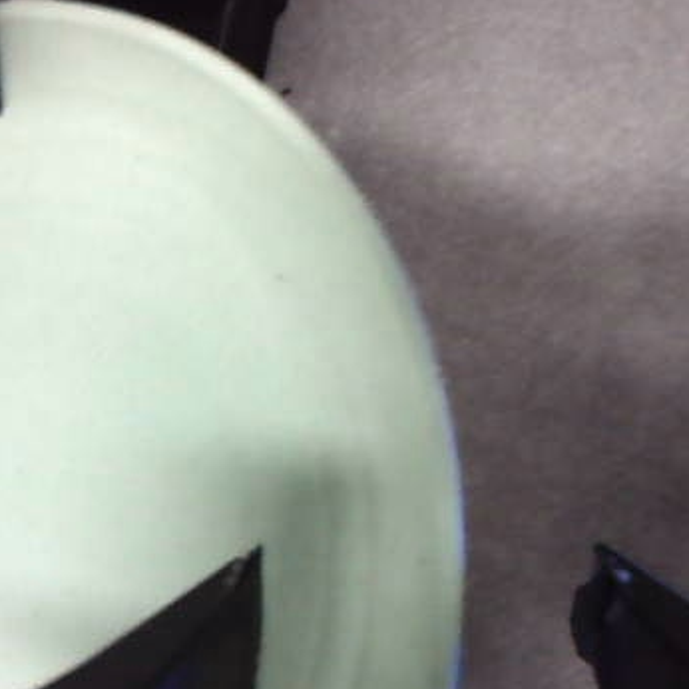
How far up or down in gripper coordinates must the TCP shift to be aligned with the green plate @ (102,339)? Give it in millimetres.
Up by 23 millimetres.
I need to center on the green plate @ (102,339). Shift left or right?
Left.
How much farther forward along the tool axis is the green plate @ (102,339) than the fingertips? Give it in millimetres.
52 millimetres.
